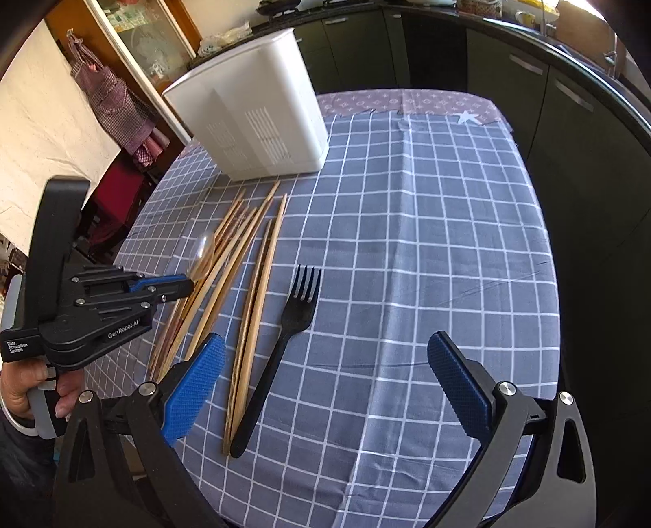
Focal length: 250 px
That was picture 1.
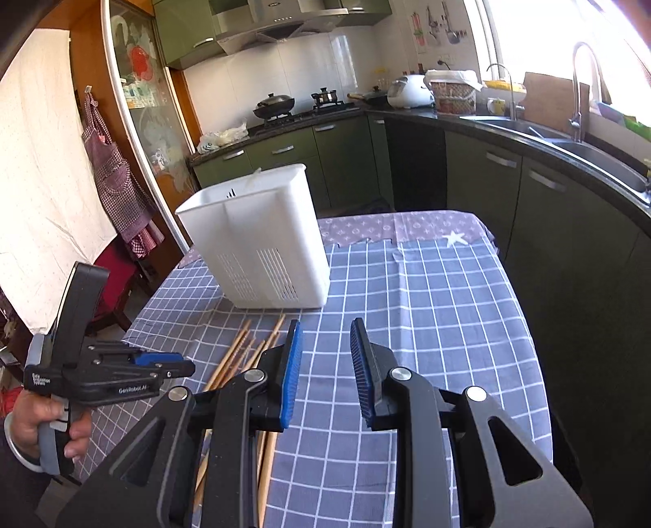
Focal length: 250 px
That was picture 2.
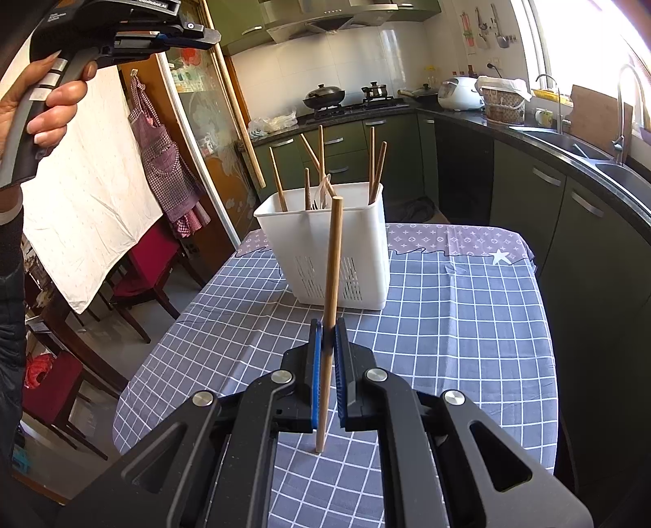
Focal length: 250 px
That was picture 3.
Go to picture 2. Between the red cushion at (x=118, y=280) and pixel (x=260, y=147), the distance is 122.9 centimetres.
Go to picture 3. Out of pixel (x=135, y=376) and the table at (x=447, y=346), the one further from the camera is pixel (x=135, y=376).
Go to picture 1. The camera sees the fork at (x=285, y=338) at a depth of 19.4 centimetres.
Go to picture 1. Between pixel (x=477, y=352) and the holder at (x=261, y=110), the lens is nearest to pixel (x=477, y=352).
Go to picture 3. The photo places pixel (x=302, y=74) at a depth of 163.3 centimetres.
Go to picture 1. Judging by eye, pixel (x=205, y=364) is 9.0 centimetres from the camera.
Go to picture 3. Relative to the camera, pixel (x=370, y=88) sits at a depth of 148.0 centimetres.
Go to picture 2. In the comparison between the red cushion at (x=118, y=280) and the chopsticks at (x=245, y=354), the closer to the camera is the chopsticks.
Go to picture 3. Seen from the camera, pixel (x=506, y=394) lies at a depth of 18.8 centimetres.
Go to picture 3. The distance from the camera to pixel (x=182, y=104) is 93.6 centimetres.
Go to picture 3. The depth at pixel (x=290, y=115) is 165.1 centimetres.
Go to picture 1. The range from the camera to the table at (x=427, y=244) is 19.5 centimetres.
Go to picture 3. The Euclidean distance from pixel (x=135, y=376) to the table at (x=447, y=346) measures 49.6 centimetres.
